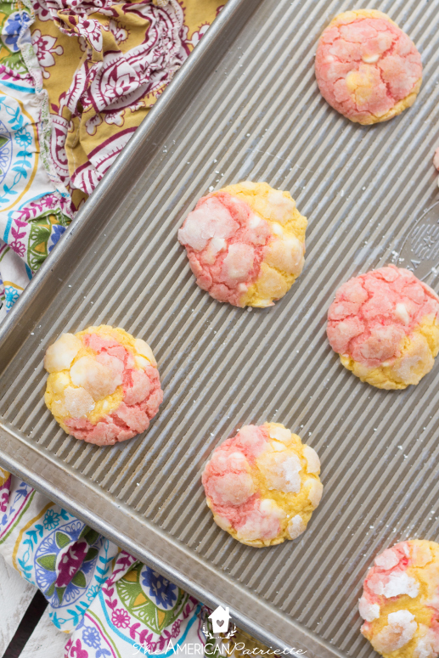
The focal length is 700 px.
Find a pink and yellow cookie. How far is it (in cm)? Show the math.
Position in the image: (244, 244)
Endpoints: (222, 189), (272, 305)
Size in pixels = √((272 - 222)² + (305 - 189)²) = 126 px
Actual size ≈ 6.5 cm
Depth = focal length · actual size / size in pixels = 700 · 6.5 / 126 = 36.1 cm
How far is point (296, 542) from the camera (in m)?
0.38
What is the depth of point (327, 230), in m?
0.38
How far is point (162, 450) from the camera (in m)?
0.37
